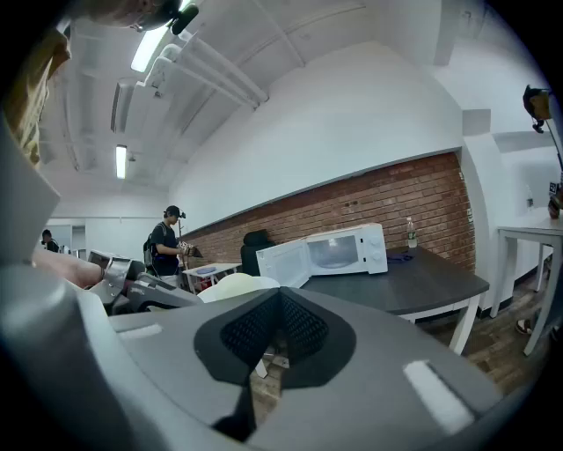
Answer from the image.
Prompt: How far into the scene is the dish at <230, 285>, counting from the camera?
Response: 19.4 cm

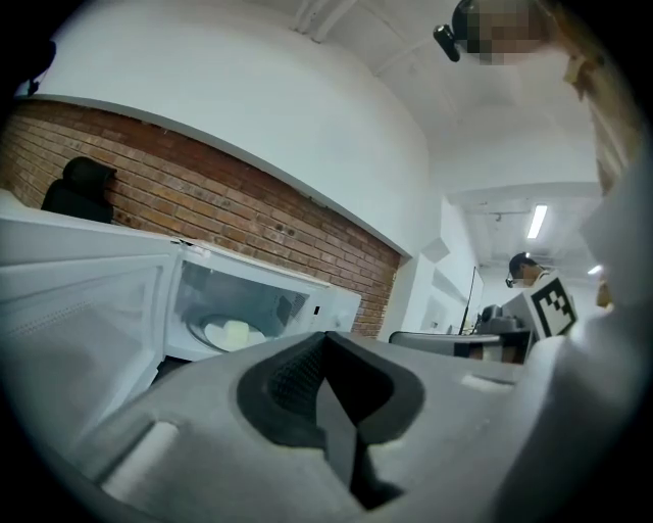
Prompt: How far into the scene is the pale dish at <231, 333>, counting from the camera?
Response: 31.8 cm

